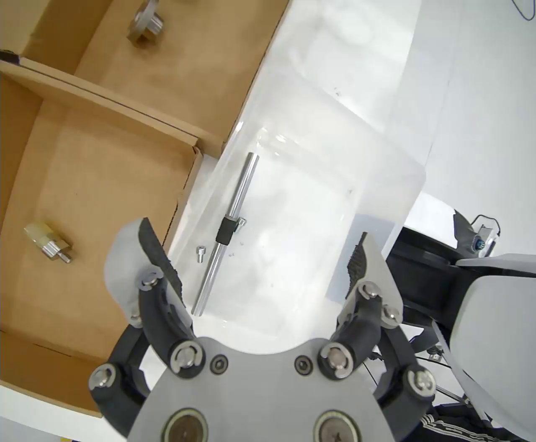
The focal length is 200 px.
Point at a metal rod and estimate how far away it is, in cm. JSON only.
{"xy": [234, 204], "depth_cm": 26.6}
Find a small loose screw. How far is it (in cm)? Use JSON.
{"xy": [199, 252], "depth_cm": 26.6}
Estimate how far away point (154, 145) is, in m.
0.242
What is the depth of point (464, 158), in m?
1.081
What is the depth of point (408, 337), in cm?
69.7
